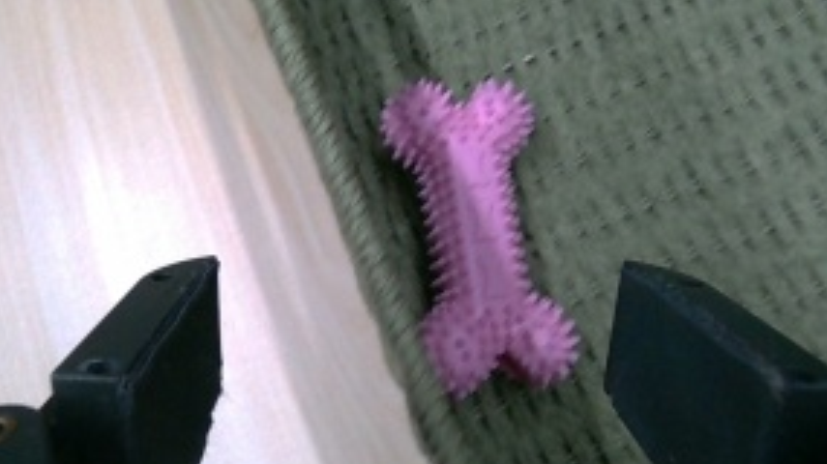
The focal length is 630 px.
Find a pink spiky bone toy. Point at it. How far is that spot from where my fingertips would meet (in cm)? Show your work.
Where the fingertips would meet: at (402, 288), depth: about 11.2 cm
Pink spiky bone toy: at (497, 323), depth: about 21.4 cm
Forward = object depth - fingertip depth = 21.4 - 11.2 = 10.2 cm
Right of the fingertips: about 4.0 cm
Down from the fingertips: about 1.8 cm
Straight-line distance = sqrt(forward^2 + right^2 + down^2) = sqrt(10.2^2 + 4.0^2 + 1.8^2) = 11.1 cm
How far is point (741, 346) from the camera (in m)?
0.072
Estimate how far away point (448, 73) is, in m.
0.273
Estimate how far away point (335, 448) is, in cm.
24.5
